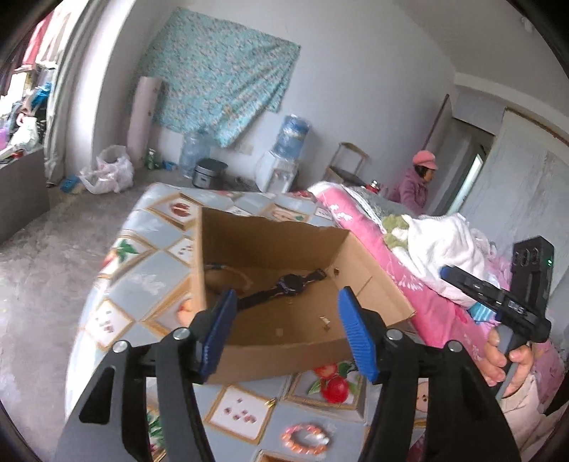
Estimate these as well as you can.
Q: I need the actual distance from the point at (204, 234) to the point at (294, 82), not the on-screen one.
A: Around 1.93 metres, point to point.
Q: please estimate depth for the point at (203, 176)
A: Close to 1.56 metres.
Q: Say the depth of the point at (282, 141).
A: 1.82 metres from the camera.
